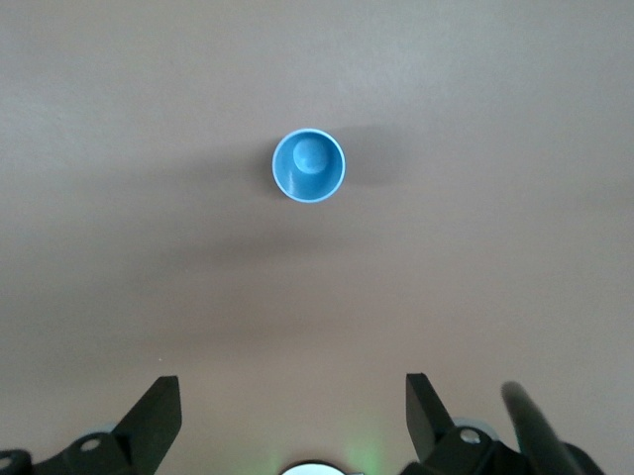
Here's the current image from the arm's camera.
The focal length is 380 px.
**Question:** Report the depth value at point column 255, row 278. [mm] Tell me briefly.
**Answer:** In this image, the depth of point column 255, row 278 is roughly 567 mm.

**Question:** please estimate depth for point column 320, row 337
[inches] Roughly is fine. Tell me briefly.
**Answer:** The range from the camera to point column 320, row 337 is 24 in.

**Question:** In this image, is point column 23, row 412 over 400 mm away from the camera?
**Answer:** Yes

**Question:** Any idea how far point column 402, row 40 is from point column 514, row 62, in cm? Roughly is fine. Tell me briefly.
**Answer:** The estimated distance from point column 514, row 62 to point column 402, row 40 is 14 cm.

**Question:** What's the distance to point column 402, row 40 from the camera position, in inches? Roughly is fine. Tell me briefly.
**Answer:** Seen from the camera, point column 402, row 40 lies at a depth of 18 in.

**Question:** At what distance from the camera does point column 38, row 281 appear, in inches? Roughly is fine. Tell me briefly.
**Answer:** Point column 38, row 281 appears at a camera distance of 23 in.

